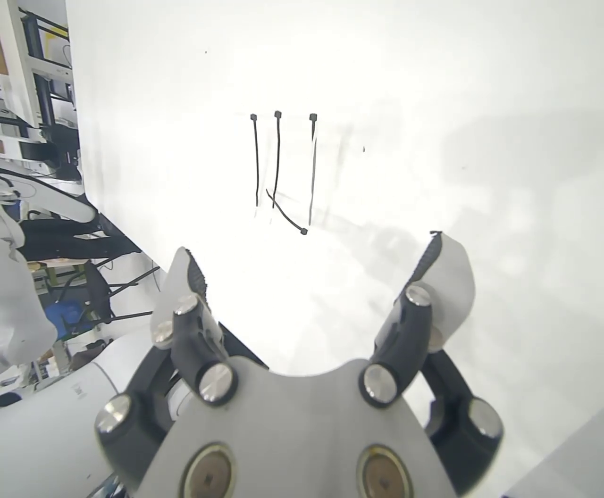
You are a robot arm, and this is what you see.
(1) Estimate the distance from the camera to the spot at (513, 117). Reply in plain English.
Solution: Around 12.6 cm.
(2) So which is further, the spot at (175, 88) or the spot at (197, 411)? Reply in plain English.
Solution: The spot at (175, 88) lies farther out.
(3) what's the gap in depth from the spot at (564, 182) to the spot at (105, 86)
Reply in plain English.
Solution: Just about 29.8 cm.
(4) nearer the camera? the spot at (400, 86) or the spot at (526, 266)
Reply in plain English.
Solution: The spot at (526, 266), it seems.
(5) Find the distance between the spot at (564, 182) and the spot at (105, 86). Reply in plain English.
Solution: 68.7 cm or so.
